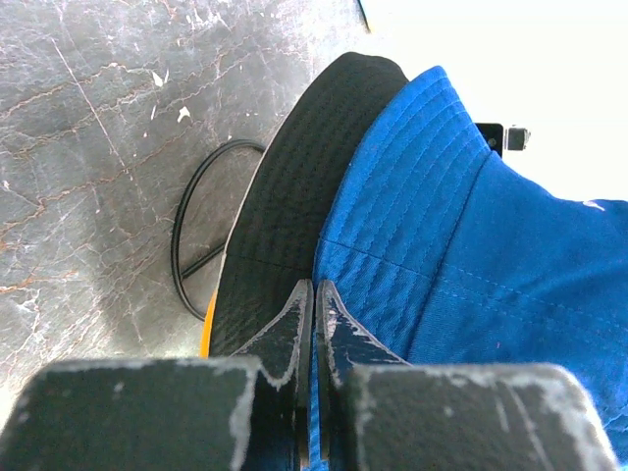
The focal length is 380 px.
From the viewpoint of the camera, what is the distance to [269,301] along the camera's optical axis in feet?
0.464

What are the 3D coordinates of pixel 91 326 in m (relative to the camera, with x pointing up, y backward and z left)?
(-0.048, -0.199, 0.120)

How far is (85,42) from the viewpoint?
16.8 cm

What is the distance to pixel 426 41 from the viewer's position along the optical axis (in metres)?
0.627

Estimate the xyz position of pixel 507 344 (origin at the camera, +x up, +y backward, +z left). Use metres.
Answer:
(-0.046, -0.157, -0.078)

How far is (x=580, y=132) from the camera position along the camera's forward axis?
591 millimetres

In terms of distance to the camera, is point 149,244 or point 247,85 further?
point 247,85

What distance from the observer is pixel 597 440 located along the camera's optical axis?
0.098ft

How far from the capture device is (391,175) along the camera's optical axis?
15.8 centimetres

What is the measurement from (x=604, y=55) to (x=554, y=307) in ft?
1.859

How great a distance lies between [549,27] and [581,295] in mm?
558

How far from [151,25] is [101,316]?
0.155m

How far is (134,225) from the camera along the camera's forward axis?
21.1cm

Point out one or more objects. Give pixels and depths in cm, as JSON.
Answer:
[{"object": "black fabric hat", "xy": [295, 196], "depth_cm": 14.8}]

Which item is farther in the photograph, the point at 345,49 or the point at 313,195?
the point at 345,49

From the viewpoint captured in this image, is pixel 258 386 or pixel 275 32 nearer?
pixel 258 386

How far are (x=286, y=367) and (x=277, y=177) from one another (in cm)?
9.2

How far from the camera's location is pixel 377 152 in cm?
15.4
